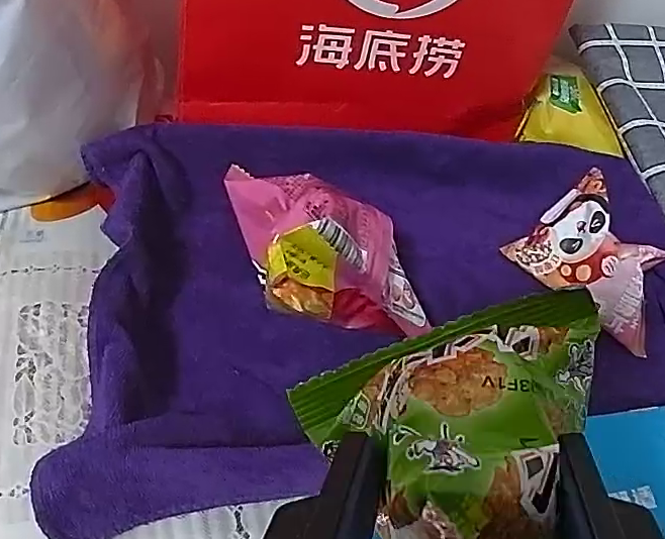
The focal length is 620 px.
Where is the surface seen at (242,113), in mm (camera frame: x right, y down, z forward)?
(-56, -91, 359)

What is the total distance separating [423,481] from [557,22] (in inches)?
12.86

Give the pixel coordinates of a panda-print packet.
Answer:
(587, 254)

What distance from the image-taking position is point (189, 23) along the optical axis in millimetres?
308

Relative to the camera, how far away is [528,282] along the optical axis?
1.164 feet

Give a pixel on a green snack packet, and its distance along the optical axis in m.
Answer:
(473, 421), 0.107 m

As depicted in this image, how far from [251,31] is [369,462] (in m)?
0.275

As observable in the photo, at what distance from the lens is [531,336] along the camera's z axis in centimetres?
12.5

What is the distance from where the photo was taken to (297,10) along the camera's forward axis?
31.2 cm

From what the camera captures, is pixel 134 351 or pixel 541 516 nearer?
pixel 541 516

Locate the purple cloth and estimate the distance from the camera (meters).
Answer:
[190,360], 0.287 meters

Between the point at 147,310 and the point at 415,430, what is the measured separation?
0.200 meters

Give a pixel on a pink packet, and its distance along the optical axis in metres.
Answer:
(321, 259), 0.254 metres

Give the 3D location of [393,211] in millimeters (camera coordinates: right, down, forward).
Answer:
(37, -35, 374)

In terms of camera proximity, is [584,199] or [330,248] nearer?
[330,248]

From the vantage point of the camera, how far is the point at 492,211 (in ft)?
1.276

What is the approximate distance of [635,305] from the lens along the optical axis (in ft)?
1.042

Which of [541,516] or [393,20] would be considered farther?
[393,20]

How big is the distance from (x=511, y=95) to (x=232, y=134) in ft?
0.578

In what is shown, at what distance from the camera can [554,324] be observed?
0.128 meters

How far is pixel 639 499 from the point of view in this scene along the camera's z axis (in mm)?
204
